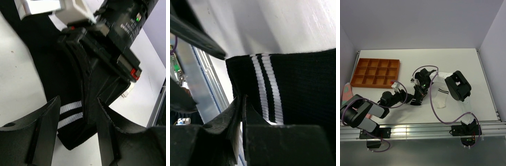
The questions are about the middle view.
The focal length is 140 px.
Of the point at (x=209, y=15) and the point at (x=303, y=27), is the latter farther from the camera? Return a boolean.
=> false
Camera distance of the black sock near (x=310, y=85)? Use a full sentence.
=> The black sock near (x=310, y=85) lies at roughly 103 mm from the camera.
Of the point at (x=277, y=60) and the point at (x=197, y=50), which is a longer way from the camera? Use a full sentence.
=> Between the point at (x=277, y=60) and the point at (x=197, y=50), the more distant from the lens is the point at (x=197, y=50).
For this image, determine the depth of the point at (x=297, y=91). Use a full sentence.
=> The range from the camera to the point at (x=297, y=91) is 114 mm.
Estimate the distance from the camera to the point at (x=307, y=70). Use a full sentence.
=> In camera coordinates, the point at (x=307, y=70) has a depth of 101 mm.
